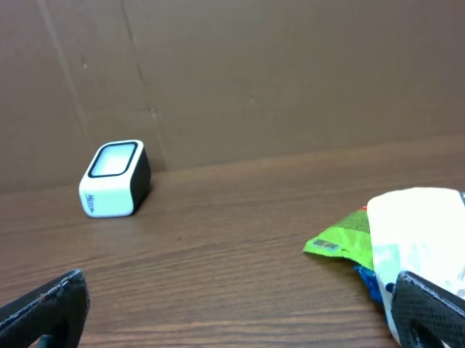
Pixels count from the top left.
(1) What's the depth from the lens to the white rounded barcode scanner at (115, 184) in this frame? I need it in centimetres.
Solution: Approximately 49.0 cm.
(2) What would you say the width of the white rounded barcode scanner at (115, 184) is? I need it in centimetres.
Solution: Approximately 11.1 cm.
